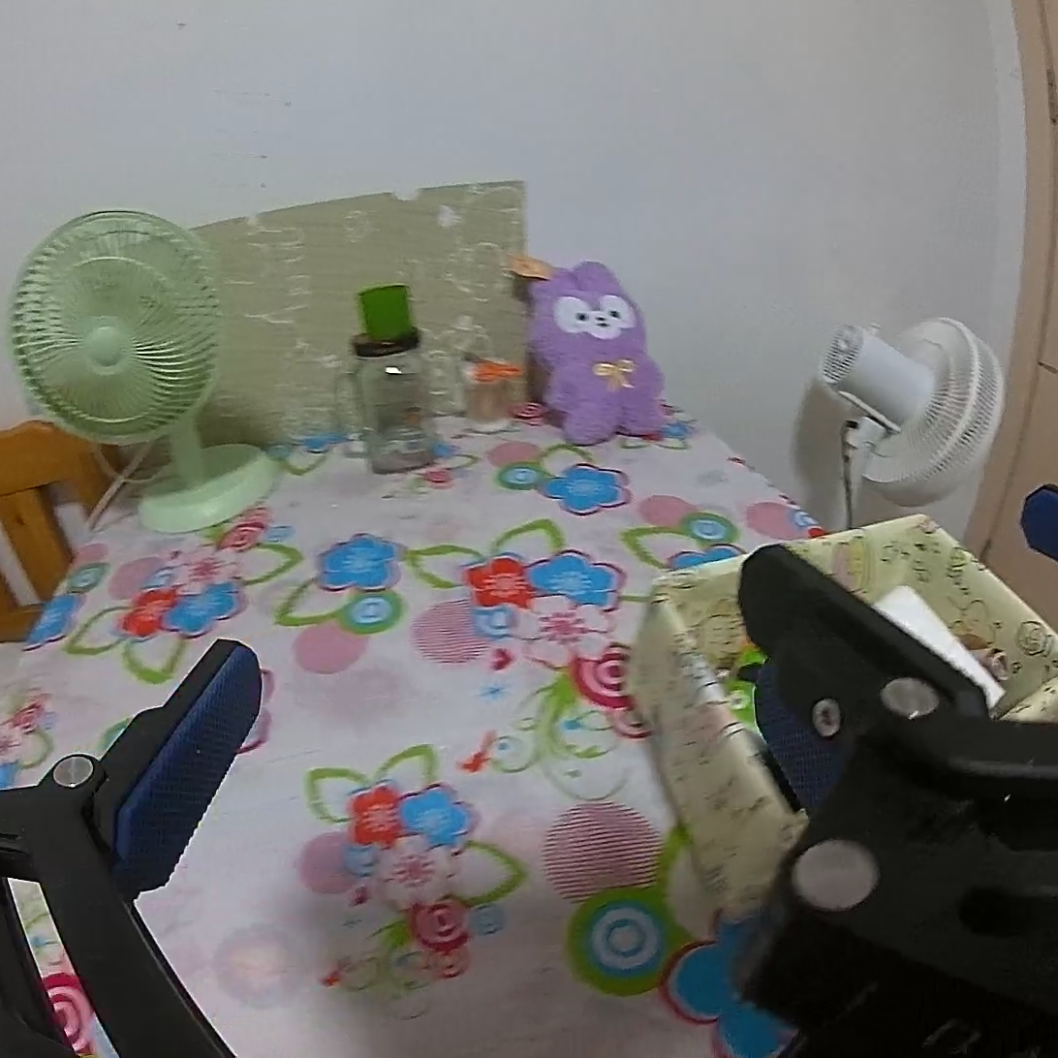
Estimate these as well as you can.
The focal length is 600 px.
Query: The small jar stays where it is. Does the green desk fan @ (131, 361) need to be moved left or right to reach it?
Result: right
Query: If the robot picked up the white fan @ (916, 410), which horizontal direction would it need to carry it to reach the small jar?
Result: left
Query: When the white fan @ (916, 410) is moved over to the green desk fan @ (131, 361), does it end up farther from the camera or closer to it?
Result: closer
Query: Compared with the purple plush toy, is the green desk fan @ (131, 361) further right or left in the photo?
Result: left
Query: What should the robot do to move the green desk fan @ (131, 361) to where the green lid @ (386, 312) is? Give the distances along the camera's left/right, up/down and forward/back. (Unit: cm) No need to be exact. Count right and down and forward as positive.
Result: (+20, -6, +14)
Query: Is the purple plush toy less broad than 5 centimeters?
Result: no
